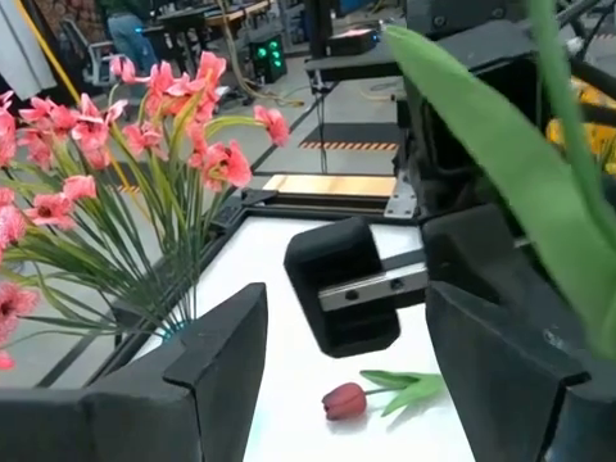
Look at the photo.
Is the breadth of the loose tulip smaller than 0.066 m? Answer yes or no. yes
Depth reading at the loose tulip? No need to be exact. approximately 0.44 m
